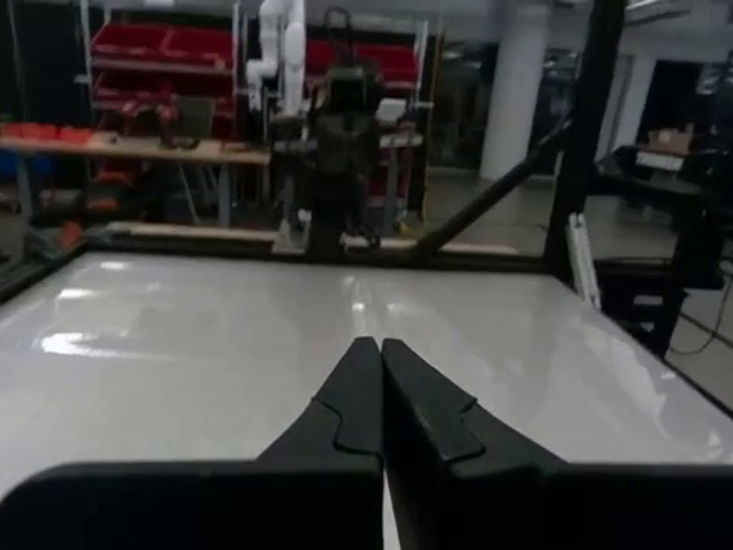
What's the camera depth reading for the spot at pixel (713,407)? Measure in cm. 47 cm
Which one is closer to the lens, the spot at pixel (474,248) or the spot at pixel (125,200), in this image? The spot at pixel (474,248)
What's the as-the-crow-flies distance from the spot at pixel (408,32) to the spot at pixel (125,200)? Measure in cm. 306 cm
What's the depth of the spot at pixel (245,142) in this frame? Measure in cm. 346 cm
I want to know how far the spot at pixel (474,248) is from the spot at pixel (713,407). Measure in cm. 48 cm
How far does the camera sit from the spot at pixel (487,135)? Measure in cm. 485 cm
